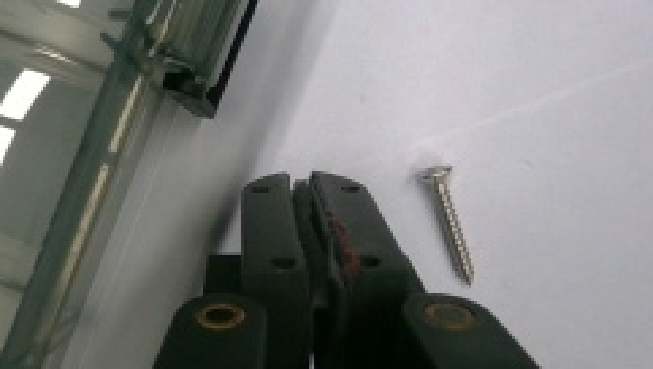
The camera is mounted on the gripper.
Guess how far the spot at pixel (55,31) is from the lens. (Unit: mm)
88 mm

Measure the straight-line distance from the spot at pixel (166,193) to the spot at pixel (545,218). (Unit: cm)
7.6 cm

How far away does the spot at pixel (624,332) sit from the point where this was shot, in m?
0.127 m

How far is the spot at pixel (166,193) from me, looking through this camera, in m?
0.114 m

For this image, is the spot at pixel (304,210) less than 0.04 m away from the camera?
no

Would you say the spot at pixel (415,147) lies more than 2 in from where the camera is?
yes

